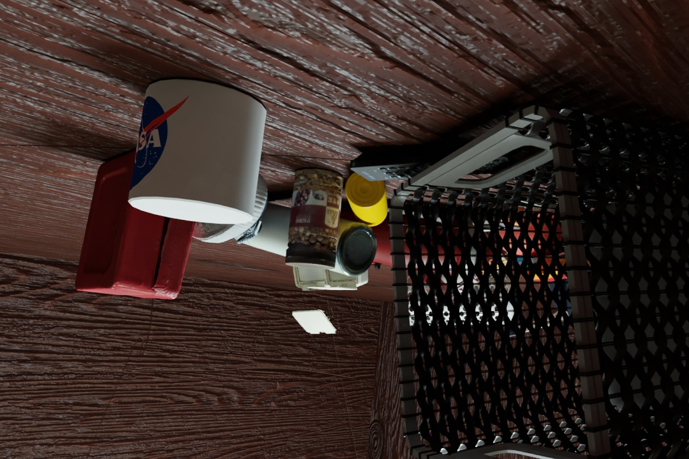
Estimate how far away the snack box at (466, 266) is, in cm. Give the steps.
Opposite edges: (417, 263), (516, 263)
True size across the line of sight: about 14.9 cm
Apparent size = 516 - 417 = 99 px
Focal length: about 590 px
Distance = focal length * true size / apparent size = 590 * 14.9 / 99 = 88.8 cm
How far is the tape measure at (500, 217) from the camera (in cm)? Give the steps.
Opposite edges: (478, 210), (524, 208)
True size across the line of sight: about 5.7 cm
Apparent size = sqrt((524 - 478)^2 + (210 - 208)^2) = 46 px
Distance = focal length * true size / apparent size = 590 * 5.7 / 46 = 73.1 cm
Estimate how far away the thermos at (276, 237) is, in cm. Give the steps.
Opposite edges: (256, 222), (375, 257)
True size across the line of sight: about 16.2 cm
Apparent size = sqrt((375 - 256)^2 + (257 - 222)^2) = 124 px
Distance = focal length * true size / apparent size = 590 * 16.2 / 124 = 77.1 cm
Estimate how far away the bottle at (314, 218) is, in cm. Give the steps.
Opposite edges: (320, 168), (309, 265)
True size across the line of sight: about 10.9 cm
Apparent size = sqrt((320 - 309)^2 + (265 - 168)^2) = 98 px
Distance = focal length * true size / apparent size = 590 * 10.9 / 98 = 65.6 cm
